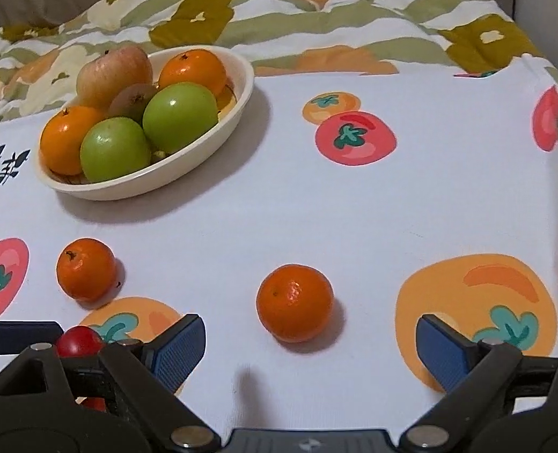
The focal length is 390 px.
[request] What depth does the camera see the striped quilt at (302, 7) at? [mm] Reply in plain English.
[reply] The distance between the lens and the striped quilt at (302, 7) is 818 millimeters.
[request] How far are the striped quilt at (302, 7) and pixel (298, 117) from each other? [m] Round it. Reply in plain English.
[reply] The segment joining the striped quilt at (302, 7) and pixel (298, 117) has a length of 0.65 meters.
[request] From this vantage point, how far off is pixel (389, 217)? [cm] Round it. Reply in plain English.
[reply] Pixel (389, 217) sits 23 centimeters from the camera.
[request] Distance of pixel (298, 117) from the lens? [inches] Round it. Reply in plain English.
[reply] Looking through the camera, pixel (298, 117) is about 12 inches away.
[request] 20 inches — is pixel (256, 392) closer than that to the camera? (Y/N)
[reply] Y.
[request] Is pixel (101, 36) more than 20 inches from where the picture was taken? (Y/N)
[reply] Y.
